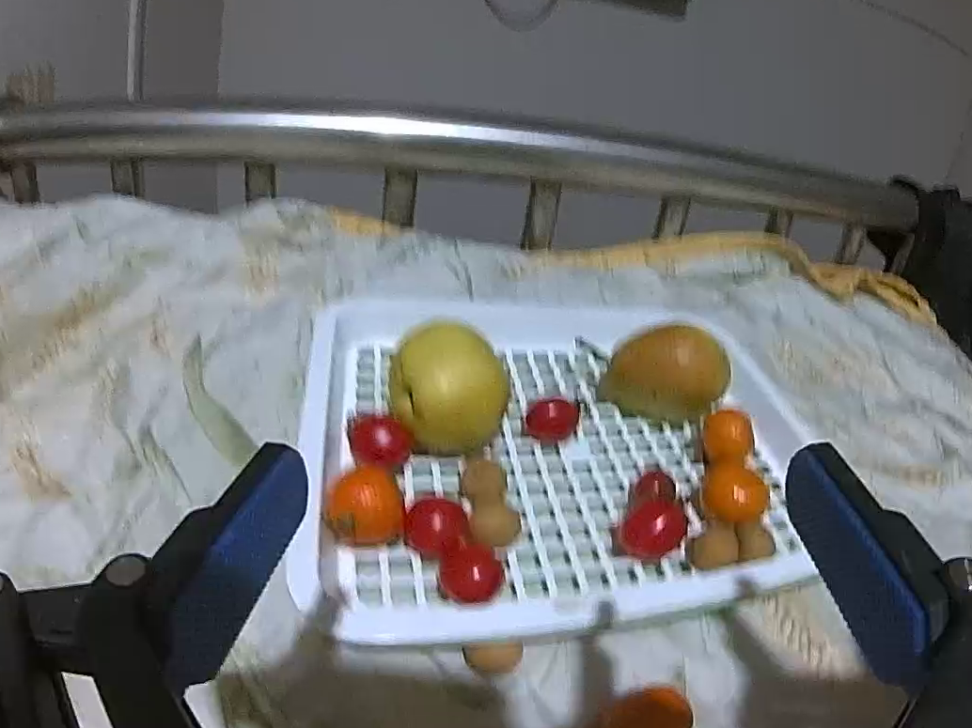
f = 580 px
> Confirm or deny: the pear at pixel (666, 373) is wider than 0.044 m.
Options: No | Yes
Yes
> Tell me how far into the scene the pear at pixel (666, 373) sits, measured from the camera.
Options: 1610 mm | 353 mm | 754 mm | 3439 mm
353 mm
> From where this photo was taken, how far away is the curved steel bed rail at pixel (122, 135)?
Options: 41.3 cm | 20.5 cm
41.3 cm
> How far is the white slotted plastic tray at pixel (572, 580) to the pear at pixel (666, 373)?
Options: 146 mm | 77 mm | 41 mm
146 mm
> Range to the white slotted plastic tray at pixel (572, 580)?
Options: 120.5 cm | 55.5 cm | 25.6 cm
25.6 cm
